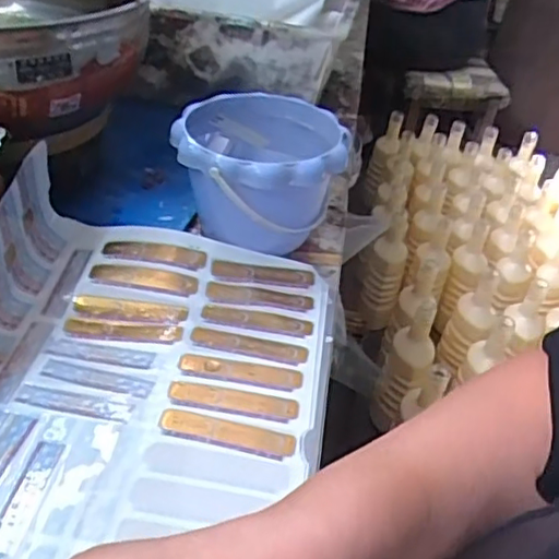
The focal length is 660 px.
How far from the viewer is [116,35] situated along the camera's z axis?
544mm

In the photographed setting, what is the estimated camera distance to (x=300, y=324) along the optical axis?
54.9 centimetres

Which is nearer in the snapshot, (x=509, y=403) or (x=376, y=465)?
(x=376, y=465)

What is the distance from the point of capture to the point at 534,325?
44.39 inches

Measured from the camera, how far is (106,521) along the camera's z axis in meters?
0.395

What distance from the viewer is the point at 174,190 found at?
2.275ft

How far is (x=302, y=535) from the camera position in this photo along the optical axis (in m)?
0.254

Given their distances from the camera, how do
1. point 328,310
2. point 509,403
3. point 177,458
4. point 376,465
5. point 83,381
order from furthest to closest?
1. point 328,310
2. point 83,381
3. point 177,458
4. point 509,403
5. point 376,465

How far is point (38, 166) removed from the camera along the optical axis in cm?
55.3

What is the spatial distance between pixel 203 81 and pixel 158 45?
0.226 ft

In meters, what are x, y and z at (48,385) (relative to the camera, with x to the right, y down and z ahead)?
(-0.164, 0.076, 0.471)

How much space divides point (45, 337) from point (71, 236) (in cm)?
12.7

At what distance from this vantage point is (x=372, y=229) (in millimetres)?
949

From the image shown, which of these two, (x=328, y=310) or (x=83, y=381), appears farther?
(x=328, y=310)

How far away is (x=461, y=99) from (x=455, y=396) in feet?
6.084

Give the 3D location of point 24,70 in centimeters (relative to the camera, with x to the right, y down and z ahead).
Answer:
(-19.5, -16.0, 49.9)

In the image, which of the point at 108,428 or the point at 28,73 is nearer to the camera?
the point at 108,428

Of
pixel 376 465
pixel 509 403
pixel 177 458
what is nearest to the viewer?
pixel 376 465

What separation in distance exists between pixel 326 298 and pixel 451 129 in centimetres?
121.1

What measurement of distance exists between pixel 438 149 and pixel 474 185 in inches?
6.95

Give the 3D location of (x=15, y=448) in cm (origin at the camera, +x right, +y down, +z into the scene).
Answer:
(-17.1, 10.9, 42.9)

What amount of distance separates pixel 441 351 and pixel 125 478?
0.914 metres

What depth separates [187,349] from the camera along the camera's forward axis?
1.681 feet
